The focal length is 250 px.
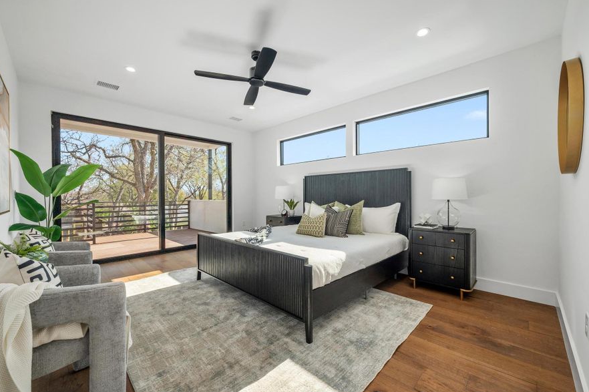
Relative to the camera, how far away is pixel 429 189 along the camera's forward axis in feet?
11.4

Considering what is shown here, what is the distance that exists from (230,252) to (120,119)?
11.2 ft

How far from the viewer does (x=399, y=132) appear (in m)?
3.90

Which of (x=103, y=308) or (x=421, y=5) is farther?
(x=421, y=5)

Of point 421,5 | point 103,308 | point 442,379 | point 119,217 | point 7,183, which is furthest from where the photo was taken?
point 119,217

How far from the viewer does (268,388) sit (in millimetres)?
1513

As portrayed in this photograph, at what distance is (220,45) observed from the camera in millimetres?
2720

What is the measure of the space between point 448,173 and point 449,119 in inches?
29.8

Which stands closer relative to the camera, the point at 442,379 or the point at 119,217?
the point at 442,379

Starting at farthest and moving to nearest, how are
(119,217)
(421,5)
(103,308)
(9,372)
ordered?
(119,217) > (421,5) > (103,308) > (9,372)

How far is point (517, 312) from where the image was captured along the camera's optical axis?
2475 millimetres

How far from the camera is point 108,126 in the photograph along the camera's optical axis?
172 inches

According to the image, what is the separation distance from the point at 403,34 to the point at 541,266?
9.30 feet

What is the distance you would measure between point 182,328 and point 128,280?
175 cm

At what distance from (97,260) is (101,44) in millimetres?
3370

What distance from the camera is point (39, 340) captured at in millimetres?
1165

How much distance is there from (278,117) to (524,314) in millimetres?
4700

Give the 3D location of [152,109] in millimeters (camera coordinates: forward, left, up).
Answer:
(4757, 2638, 1614)

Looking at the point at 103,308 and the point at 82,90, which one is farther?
the point at 82,90

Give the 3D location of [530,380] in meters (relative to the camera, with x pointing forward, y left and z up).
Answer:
(1.59, -1.48, -1.15)

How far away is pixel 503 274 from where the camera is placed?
2921 millimetres

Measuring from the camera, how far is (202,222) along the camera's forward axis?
5645 millimetres

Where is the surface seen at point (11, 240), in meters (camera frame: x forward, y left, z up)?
(2.82, 3.11, -0.49)
